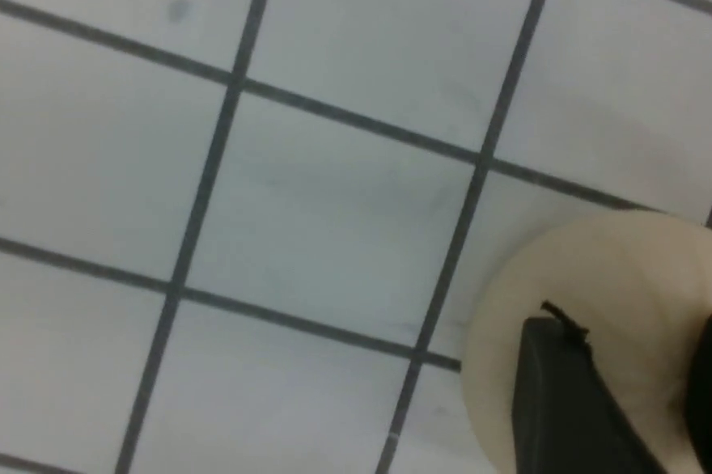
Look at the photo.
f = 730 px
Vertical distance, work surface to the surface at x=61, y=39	0.0 cm.
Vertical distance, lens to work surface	13.7 cm.
